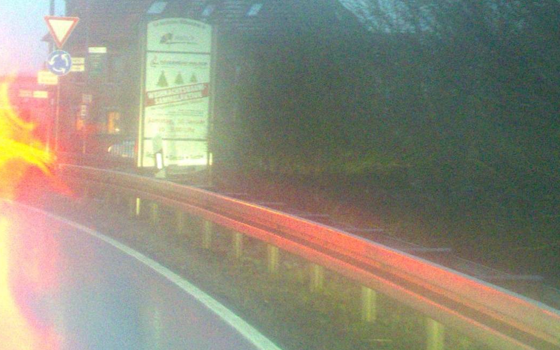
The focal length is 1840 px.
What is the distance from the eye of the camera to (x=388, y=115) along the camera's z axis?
22.7 m

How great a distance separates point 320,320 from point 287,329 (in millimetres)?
733

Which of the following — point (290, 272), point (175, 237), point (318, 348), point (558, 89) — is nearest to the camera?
point (318, 348)

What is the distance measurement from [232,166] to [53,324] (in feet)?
51.5

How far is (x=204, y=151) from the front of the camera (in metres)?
27.9

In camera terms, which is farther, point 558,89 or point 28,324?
point 28,324

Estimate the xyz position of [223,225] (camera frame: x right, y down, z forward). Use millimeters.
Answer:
(-703, 623, 23012)

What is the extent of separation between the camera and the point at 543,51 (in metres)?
14.3

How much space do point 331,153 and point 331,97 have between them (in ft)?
2.53

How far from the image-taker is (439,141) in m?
22.7

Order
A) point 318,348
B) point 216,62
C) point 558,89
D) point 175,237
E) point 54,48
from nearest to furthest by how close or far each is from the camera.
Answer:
point 318,348 < point 558,89 < point 175,237 < point 216,62 < point 54,48

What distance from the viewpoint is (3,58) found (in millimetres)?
42160

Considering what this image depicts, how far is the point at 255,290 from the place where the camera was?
15625 millimetres

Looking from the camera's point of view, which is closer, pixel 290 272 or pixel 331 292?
pixel 331 292

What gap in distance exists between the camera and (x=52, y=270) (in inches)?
1744

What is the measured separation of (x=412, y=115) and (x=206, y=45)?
6.10 metres

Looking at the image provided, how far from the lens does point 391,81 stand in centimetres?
2298

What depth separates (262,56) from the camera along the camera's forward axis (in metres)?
26.5

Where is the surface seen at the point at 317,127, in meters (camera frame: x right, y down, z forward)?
(0.48, -0.62, 23.93)

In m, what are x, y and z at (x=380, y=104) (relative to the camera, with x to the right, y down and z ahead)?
(1.23, -0.86, 22.64)

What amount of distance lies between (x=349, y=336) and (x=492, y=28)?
3.03 metres

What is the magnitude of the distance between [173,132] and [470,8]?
1347cm

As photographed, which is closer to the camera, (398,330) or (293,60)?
(398,330)
